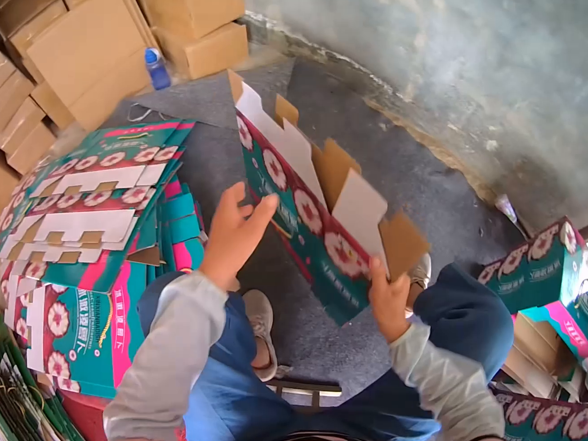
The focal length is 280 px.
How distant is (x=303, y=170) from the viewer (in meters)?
0.412

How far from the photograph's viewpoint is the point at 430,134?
3.112ft

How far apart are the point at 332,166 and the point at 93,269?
484 mm

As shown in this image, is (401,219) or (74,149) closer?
(401,219)

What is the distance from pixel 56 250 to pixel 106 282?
0.201 metres

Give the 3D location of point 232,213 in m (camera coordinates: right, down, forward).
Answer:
(-0.071, -0.008, 0.314)

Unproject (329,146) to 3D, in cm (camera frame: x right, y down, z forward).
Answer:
(5.0, -10.1, 36.9)

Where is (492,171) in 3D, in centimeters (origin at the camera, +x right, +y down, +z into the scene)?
(78.3, -18.9, 86.6)

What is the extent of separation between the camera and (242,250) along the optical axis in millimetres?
301

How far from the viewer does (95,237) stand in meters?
0.480

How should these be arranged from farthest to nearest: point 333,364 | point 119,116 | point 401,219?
point 119,116 > point 333,364 > point 401,219

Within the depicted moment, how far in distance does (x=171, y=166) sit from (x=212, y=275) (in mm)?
508

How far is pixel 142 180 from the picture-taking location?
61.1cm

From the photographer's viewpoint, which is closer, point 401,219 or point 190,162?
point 401,219

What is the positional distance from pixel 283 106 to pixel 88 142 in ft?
2.832

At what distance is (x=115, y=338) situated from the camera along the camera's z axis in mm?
465

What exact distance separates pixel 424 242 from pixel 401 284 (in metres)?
0.081

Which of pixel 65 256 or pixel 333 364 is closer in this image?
pixel 65 256

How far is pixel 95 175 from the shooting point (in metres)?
0.615

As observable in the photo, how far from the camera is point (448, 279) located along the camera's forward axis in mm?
561

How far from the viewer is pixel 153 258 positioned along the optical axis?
1.790 ft

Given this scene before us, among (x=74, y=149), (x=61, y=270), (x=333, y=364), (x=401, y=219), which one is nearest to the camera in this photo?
(x=401, y=219)

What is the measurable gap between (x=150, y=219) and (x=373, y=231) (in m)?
0.469
